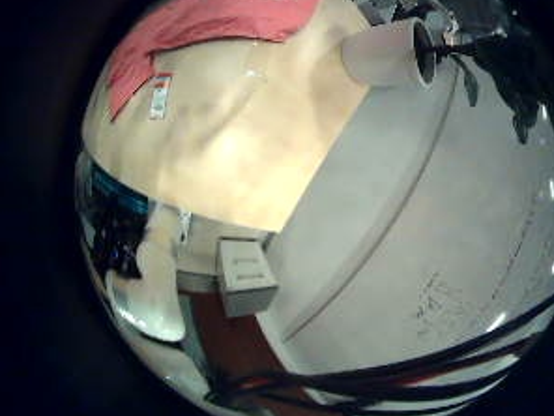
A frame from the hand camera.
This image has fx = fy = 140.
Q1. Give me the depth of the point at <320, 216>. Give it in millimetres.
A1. Measured from the camera, the point at <320, 216> is 918 millimetres away.

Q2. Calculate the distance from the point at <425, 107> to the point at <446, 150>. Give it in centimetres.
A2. The segment joining the point at <425, 107> and the point at <446, 150> has a length of 33.1 centimetres.

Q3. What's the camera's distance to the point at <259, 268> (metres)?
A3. In this image, the depth of the point at <259, 268> is roughly 1.135 metres.

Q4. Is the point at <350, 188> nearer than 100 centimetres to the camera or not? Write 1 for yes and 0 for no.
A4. 1

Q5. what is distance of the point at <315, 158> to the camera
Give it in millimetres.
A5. In camera coordinates, the point at <315, 158> has a depth of 377 millimetres.

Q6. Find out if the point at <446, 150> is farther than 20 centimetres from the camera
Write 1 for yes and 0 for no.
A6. 1

